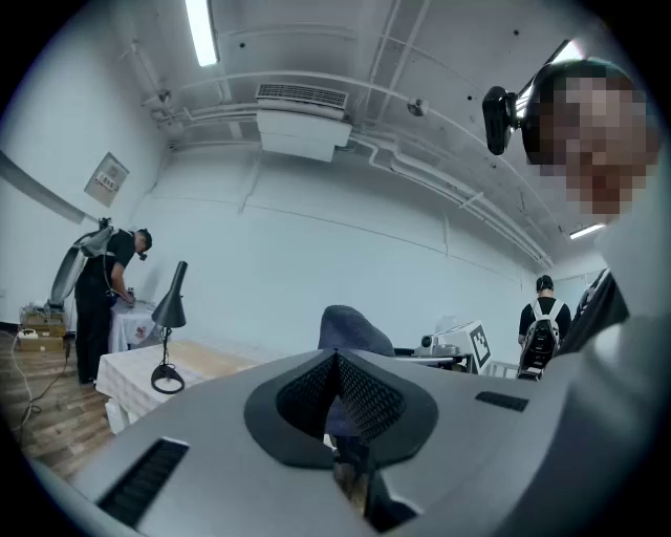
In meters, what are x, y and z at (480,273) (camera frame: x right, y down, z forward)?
(2.243, 0.044, 1.909)

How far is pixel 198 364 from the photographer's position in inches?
25.43

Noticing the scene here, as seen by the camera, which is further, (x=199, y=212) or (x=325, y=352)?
(x=199, y=212)

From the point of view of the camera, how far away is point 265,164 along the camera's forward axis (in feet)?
5.794

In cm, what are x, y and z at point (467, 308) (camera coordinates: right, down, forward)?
(180.3, 52.3, 174.3)

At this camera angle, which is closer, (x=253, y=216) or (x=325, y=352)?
(x=325, y=352)

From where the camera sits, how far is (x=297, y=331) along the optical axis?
4.644 ft

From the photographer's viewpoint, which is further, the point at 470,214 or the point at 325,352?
the point at 470,214

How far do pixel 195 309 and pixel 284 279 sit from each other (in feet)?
3.347

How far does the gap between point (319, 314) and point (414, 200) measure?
1936mm

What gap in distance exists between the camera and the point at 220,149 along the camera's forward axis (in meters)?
1.707

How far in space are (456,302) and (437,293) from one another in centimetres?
35.8

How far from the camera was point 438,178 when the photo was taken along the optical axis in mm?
1546

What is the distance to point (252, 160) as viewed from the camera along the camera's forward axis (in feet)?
5.700

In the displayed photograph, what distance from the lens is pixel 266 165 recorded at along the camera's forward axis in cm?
176.3

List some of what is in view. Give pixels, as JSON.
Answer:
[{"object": "small lamp", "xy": [169, 321]}]

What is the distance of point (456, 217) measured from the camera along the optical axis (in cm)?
203.6

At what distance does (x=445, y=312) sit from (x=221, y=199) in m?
3.035
